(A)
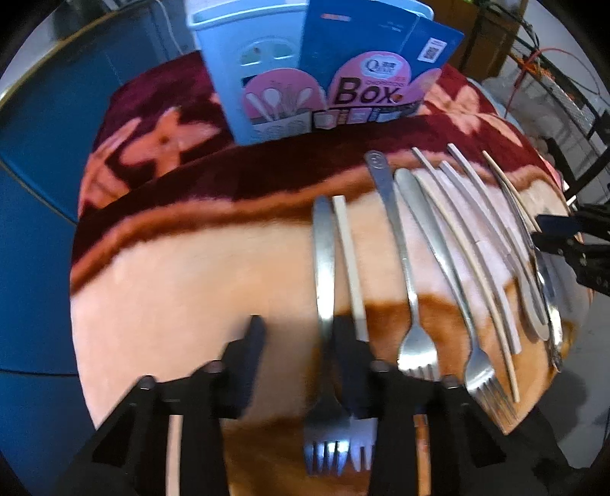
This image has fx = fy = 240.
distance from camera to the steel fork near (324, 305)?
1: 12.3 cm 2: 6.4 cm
1: 12.3 cm
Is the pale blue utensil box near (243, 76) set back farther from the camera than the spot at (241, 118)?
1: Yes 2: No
2: No
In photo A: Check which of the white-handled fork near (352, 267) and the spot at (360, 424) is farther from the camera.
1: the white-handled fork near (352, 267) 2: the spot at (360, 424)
1: the white-handled fork near (352, 267)
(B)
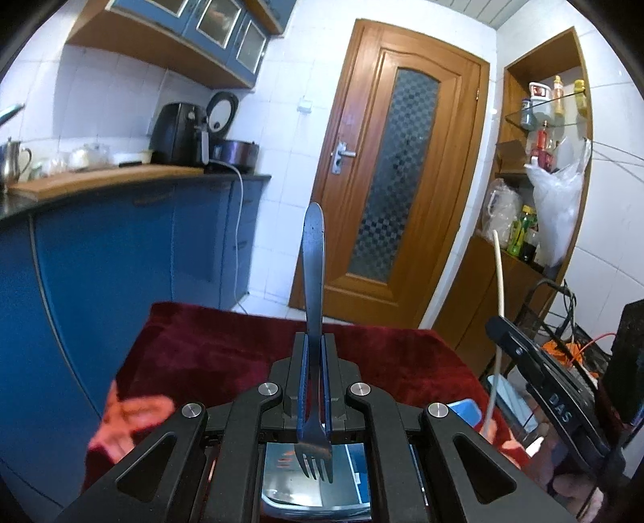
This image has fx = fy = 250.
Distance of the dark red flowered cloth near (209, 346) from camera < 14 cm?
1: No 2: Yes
1: No
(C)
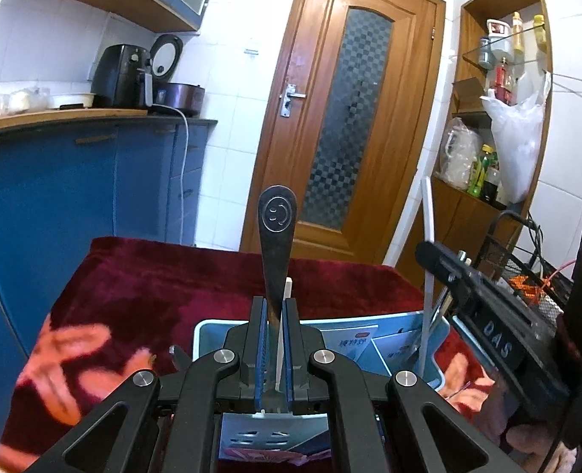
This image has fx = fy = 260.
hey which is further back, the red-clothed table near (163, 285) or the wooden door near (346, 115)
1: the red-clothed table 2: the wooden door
2: the wooden door
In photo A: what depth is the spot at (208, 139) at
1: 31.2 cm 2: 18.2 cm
2: 18.2 cm
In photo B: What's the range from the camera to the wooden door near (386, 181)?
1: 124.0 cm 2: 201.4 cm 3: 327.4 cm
1: 124.0 cm
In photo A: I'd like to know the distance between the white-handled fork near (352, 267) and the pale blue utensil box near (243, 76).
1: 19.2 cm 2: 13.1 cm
2: 13.1 cm
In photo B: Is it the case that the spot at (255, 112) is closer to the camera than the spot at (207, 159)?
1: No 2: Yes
1: No
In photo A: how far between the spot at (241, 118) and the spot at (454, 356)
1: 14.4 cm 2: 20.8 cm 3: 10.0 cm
2: 20.8 cm
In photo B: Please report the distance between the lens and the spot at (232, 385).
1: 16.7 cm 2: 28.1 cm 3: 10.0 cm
2: 28.1 cm
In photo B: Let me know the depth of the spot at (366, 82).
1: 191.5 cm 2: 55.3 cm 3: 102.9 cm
3: 102.9 cm
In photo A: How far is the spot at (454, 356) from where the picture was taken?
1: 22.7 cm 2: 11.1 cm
2: 11.1 cm
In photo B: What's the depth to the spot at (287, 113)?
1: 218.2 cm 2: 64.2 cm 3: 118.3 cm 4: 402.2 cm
3: 118.3 cm
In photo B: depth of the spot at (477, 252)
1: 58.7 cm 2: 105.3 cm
2: 105.3 cm
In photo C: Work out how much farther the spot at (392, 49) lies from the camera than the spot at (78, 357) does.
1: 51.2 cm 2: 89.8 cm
2: 89.8 cm
